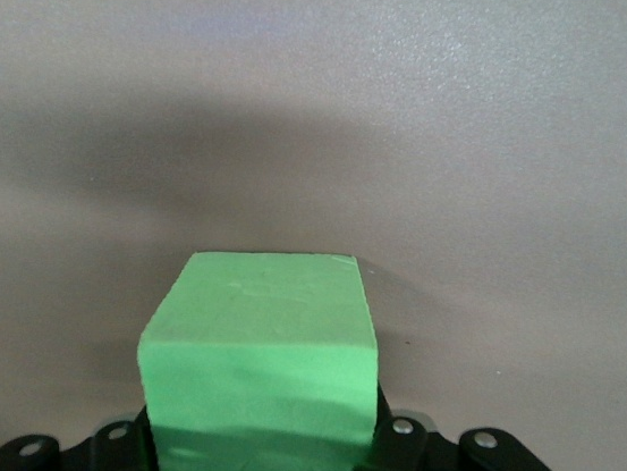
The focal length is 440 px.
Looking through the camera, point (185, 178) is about 15.2 centimetres away.
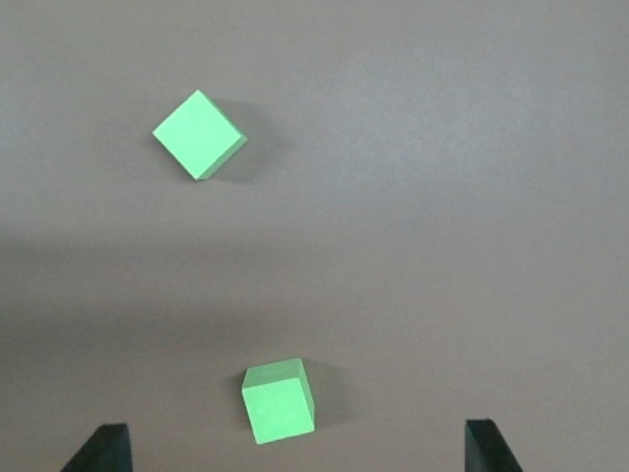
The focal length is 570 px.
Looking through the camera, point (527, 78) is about 58.5 centimetres away.
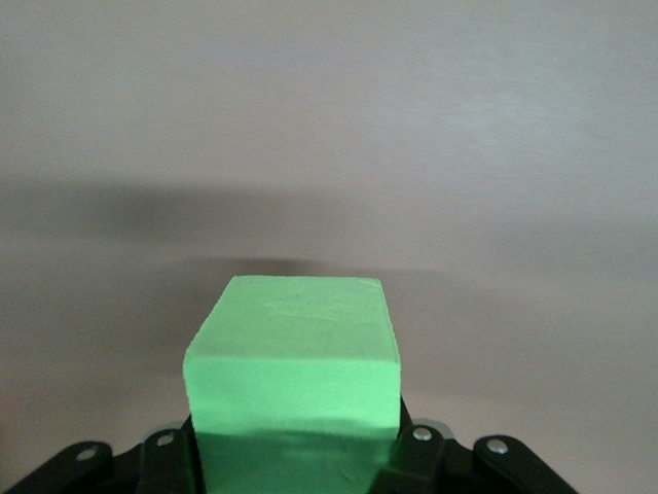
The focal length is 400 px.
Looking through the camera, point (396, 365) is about 10.7 centimetres away.
